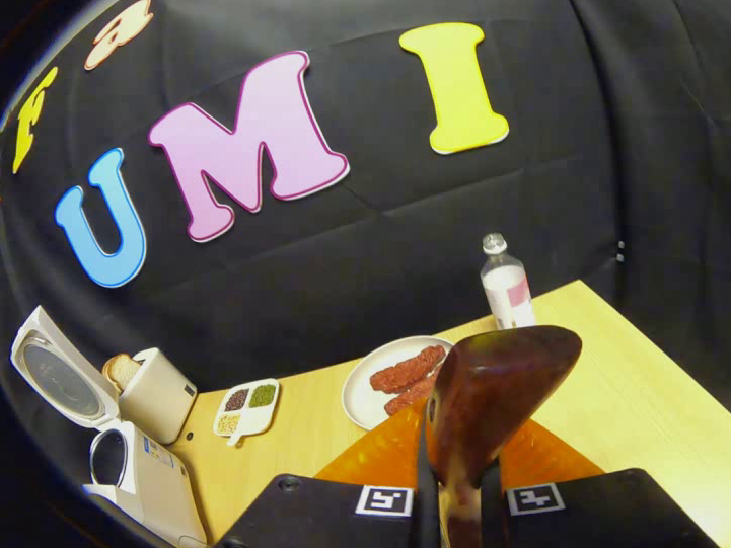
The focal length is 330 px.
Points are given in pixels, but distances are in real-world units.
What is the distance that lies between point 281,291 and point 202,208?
259 mm

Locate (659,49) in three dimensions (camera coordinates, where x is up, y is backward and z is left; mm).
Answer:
(532, -289, -545)

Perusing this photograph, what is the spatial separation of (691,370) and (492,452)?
3.213 ft

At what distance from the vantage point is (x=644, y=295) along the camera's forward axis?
25.83 inches

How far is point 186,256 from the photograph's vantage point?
645 millimetres

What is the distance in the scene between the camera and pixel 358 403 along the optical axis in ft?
1.57

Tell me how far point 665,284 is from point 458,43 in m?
0.84

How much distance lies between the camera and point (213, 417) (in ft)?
1.96

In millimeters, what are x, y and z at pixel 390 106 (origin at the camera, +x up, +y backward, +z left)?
(359, -545, -30)

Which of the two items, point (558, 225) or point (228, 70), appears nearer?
point (228, 70)

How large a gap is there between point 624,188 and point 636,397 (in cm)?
63.9

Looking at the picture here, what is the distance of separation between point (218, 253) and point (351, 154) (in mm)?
357

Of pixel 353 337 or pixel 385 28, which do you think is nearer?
pixel 385 28

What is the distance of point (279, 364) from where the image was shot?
755 mm

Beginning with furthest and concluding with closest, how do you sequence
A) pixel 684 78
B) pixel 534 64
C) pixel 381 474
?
1. pixel 534 64
2. pixel 684 78
3. pixel 381 474

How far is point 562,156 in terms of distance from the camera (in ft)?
1.91

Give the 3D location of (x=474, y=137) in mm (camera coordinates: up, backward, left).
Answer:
(312, -568, -205)

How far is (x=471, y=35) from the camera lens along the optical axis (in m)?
0.48

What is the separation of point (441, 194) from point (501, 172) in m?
0.14

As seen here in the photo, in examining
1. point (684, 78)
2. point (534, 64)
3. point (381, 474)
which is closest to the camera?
point (381, 474)

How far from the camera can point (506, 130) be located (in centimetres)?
56.2

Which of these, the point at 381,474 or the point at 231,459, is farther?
the point at 231,459

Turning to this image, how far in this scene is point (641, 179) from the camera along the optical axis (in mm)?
533
